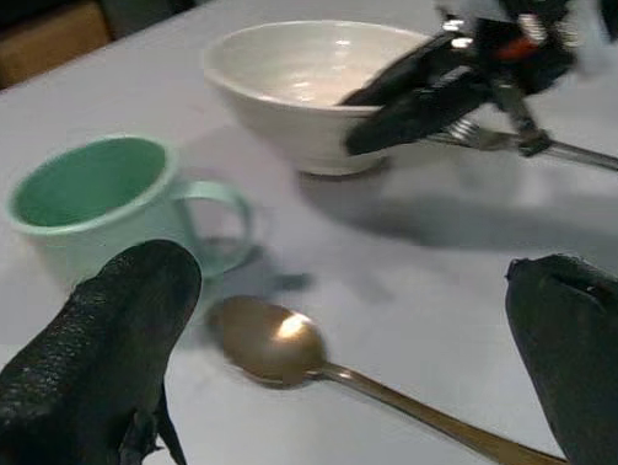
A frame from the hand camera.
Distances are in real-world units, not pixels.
Point (91, 356) and point (140, 311): distance?

13 mm

Give me the direct distance from point (530, 7) to point (365, 290).

163 mm

Who is nearer to the camera, point (140, 311) or point (290, 406)?

Point (140, 311)

